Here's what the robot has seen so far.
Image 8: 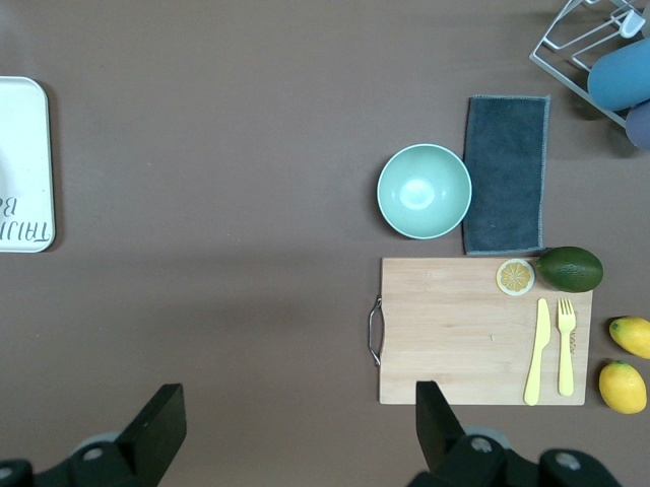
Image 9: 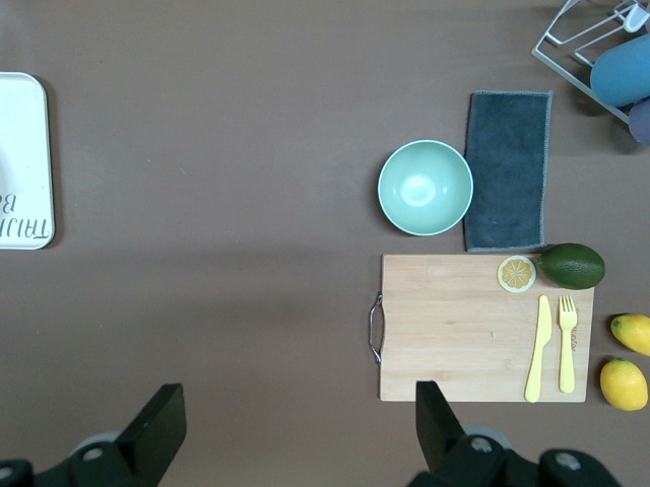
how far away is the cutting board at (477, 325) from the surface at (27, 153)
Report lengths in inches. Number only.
29.3
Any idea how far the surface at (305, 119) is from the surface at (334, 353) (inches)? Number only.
14.5
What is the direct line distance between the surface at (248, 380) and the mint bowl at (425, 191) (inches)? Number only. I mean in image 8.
16.2
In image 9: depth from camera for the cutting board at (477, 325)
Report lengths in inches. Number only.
24.1
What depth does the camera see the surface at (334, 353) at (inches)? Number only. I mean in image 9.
24.8
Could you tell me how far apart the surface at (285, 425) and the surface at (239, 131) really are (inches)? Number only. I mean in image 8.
18.8
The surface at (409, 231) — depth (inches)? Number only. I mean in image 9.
22.0
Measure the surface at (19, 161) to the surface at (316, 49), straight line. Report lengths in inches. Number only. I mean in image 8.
19.2
